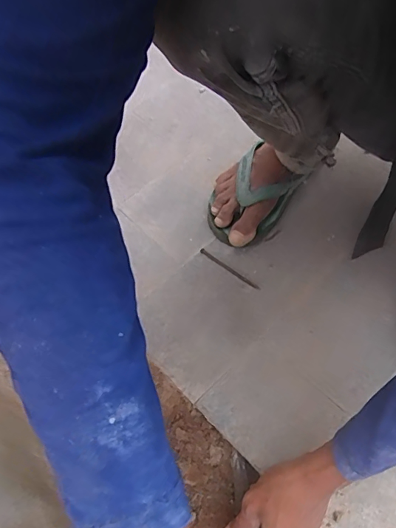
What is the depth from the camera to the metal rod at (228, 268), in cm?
56.7
